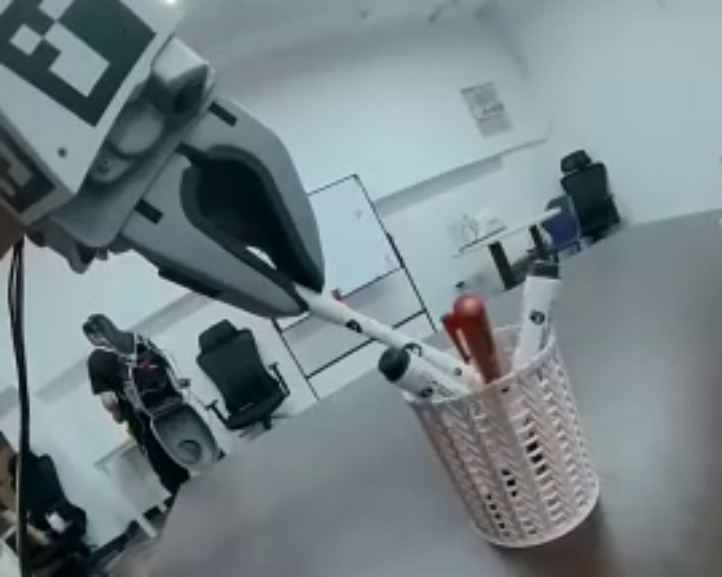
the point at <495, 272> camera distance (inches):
160.5
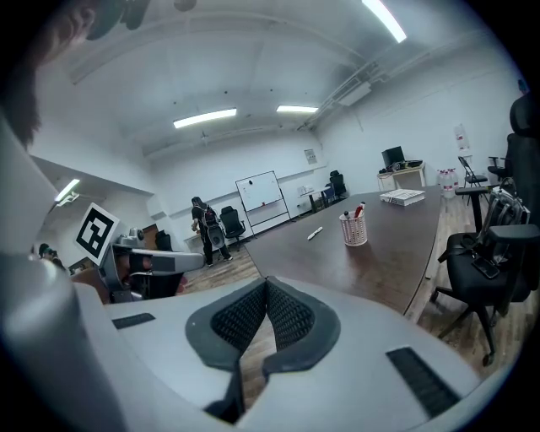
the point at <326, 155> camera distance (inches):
175.8
